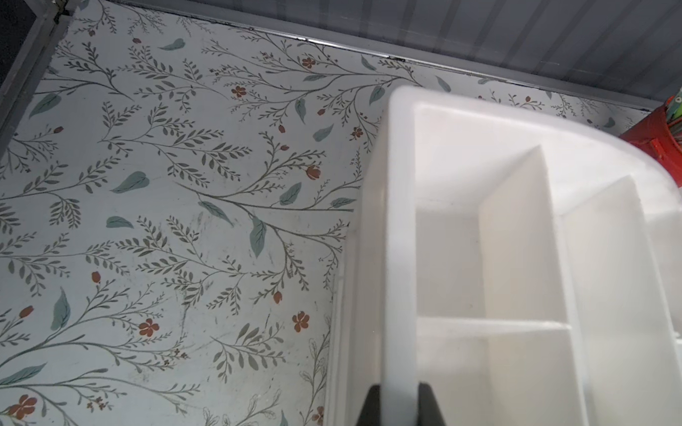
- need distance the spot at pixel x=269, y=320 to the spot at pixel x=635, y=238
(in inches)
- 11.8 inches
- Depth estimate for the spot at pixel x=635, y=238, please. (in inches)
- 5.8 inches
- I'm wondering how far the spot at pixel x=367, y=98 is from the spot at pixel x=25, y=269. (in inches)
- 14.5 inches
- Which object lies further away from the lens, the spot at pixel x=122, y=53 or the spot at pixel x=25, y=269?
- the spot at pixel x=122, y=53
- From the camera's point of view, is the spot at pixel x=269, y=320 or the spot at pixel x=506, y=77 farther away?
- the spot at pixel x=506, y=77
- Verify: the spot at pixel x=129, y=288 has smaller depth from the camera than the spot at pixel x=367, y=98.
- yes
